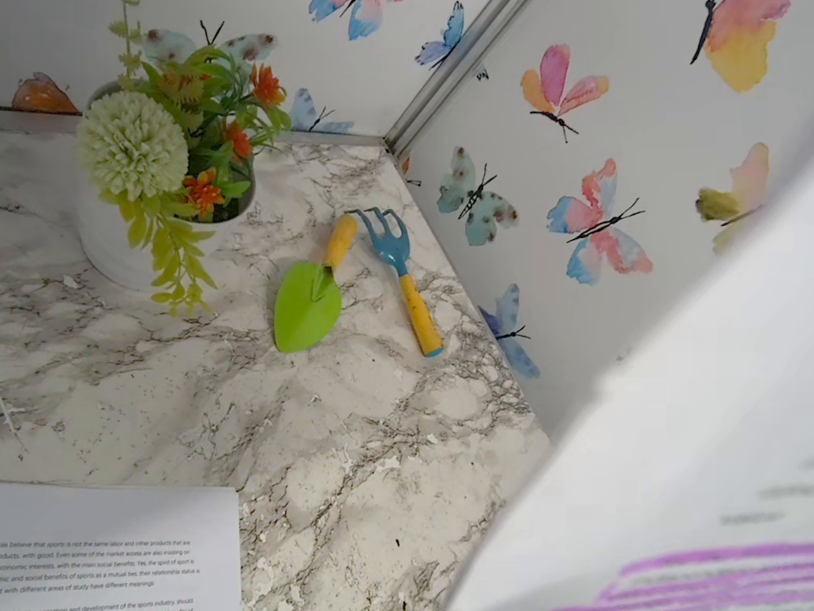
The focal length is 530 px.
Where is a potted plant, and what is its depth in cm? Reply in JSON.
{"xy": [176, 126], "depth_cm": 34.7}
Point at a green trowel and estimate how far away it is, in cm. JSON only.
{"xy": [308, 304], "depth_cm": 55.1}
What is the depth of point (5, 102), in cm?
48.2
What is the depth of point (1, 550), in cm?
33.2
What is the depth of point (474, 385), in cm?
70.4
